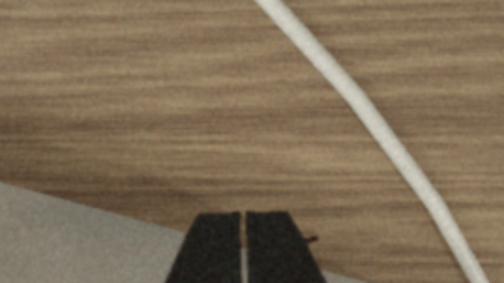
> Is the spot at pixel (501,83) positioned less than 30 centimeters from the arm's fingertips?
Yes
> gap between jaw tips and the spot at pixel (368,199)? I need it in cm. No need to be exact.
The separation between the fingertips and the spot at pixel (368,199) measures 15 centimeters.
